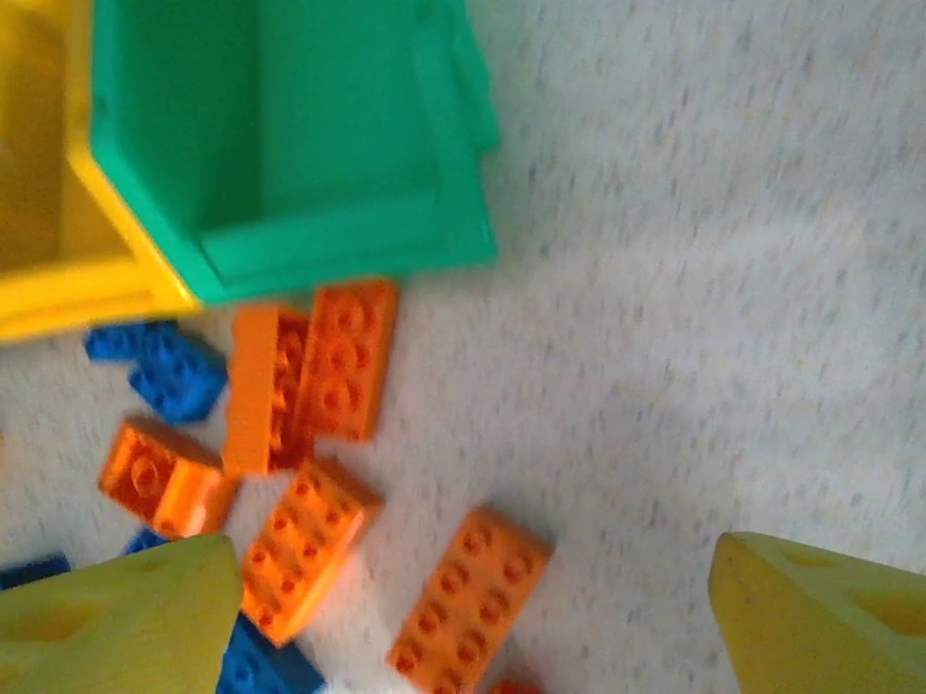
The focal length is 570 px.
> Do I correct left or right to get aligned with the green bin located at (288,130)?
left
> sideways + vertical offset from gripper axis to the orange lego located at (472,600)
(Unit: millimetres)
1 right, 87 down
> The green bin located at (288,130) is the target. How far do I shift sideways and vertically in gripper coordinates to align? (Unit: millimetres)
81 left, 50 up
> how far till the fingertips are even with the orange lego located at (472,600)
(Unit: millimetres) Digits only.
66
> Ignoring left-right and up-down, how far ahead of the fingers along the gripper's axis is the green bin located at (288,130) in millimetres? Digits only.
200
